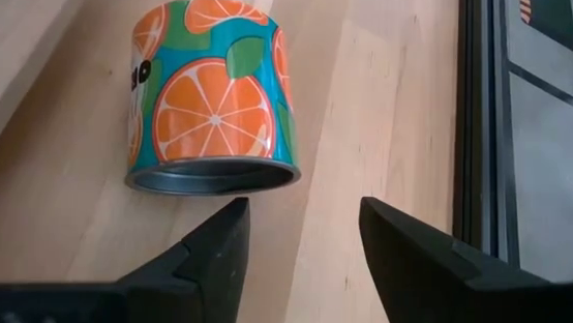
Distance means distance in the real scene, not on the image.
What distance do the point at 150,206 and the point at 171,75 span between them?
0.215 ft

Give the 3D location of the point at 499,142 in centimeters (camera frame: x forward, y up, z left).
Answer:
(22.4, 1.3, -14.0)

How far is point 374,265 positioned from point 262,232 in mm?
70

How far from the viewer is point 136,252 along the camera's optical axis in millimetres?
131

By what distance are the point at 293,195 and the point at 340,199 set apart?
2.7cm

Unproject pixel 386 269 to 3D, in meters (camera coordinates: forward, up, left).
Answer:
(0.088, -0.028, -0.026)

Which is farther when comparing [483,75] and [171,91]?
[483,75]

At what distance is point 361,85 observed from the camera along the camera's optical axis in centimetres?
20.7

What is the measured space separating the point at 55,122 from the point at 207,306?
0.11 metres

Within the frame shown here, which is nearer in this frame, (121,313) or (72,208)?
(121,313)

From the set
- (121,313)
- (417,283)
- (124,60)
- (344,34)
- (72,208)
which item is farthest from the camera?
(344,34)

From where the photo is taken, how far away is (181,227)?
14.1 centimetres

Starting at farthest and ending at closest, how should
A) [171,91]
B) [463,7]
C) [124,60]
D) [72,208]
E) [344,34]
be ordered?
[463,7] → [344,34] → [124,60] → [72,208] → [171,91]

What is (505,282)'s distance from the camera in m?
0.06

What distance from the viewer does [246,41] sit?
103mm

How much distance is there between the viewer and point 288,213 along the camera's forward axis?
0.532 ft

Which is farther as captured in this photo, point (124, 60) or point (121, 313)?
point (124, 60)

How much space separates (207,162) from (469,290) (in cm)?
7.0

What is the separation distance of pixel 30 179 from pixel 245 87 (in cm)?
9.4

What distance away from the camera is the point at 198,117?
0.300ft

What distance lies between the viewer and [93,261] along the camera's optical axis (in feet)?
0.41

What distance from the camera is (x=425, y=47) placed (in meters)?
0.24

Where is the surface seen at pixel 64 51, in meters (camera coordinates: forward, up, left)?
(0.142, 0.048, 0.097)
